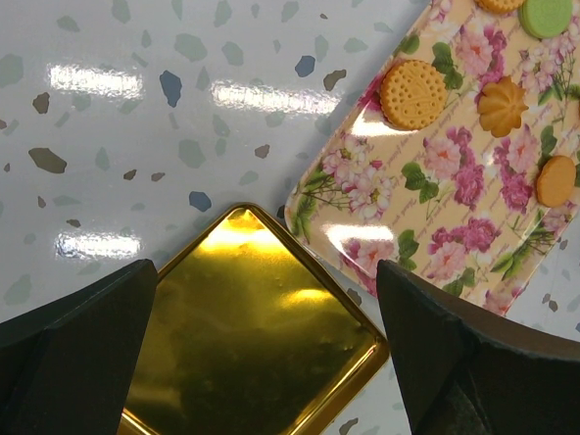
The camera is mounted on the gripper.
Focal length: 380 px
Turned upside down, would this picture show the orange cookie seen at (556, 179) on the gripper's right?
no
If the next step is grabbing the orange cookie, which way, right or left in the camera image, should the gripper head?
right
